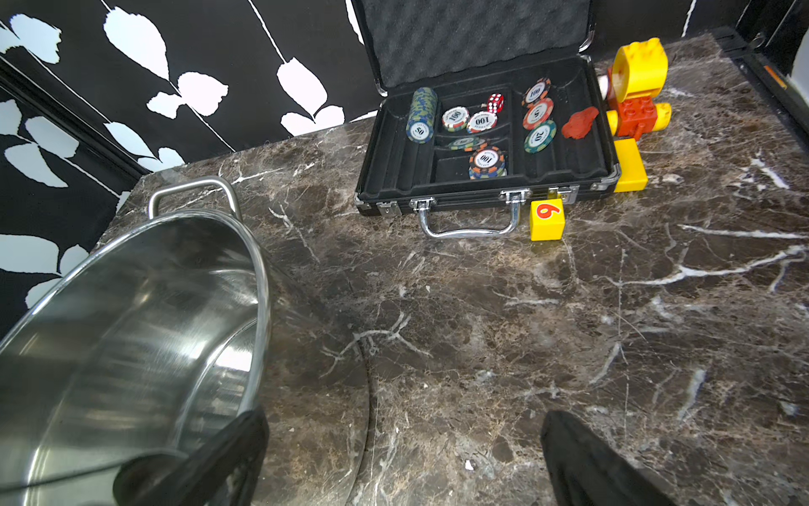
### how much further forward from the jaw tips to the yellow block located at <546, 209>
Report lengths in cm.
20.3 cm ahead.

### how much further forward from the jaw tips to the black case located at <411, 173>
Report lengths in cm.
31.8 cm ahead.

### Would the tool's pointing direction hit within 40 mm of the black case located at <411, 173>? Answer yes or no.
Yes.

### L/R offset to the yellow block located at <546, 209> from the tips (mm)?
Looks like 139 mm right.

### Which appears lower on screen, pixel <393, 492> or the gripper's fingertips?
In the image, pixel <393, 492> appears lower than the gripper's fingertips.

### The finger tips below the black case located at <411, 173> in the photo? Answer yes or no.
Yes.

